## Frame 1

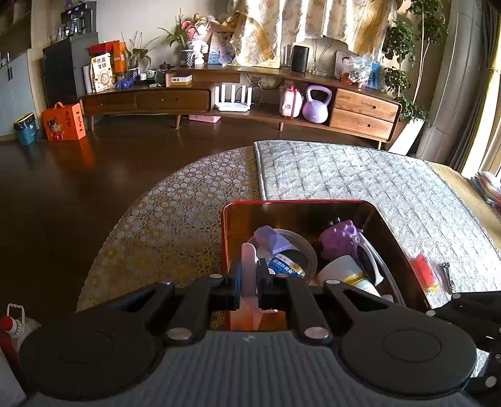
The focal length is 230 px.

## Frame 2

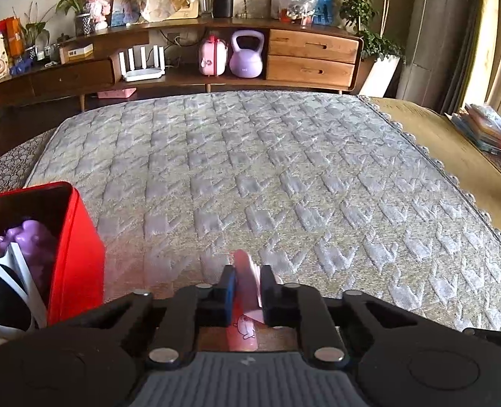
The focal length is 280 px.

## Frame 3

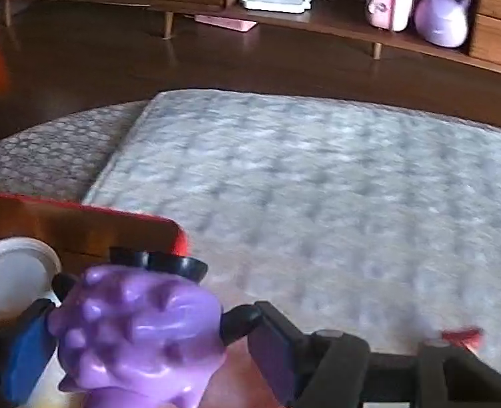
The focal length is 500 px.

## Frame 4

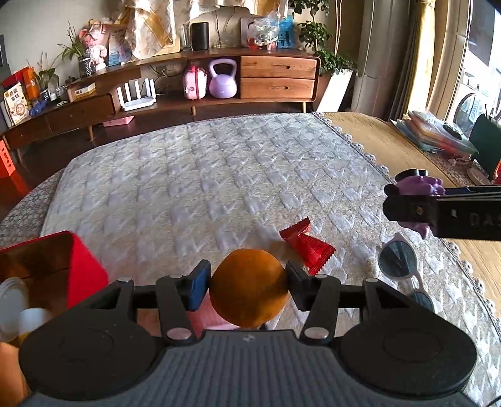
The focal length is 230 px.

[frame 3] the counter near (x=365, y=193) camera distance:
0.45 meters
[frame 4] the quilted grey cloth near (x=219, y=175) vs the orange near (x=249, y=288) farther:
the quilted grey cloth
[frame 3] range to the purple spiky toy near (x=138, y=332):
0.12 meters
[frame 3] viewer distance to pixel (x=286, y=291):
0.36 meters
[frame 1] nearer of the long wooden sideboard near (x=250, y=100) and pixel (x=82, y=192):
pixel (x=82, y=192)
